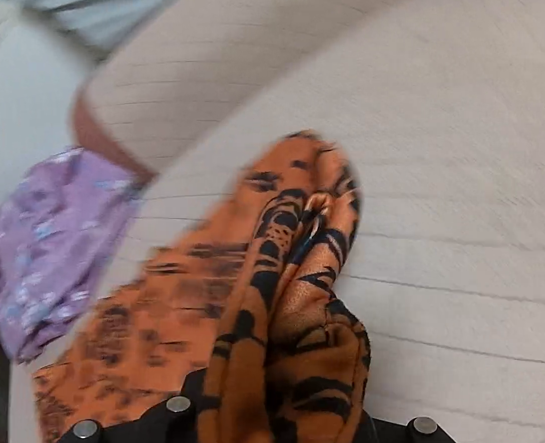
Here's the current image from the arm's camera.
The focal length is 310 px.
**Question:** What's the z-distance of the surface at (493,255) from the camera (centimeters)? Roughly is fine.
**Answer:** Roughly 16 centimeters from the viewpoint.

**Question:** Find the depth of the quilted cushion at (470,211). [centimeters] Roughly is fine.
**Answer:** Somewhere near 18 centimeters.

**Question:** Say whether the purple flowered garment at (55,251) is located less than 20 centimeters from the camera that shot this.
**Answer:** no

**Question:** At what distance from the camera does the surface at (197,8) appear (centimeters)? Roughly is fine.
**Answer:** Approximately 42 centimeters.

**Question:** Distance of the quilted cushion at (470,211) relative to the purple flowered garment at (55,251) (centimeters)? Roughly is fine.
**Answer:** 53 centimeters

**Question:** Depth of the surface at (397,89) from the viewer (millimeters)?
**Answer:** I'd say 288 millimeters.

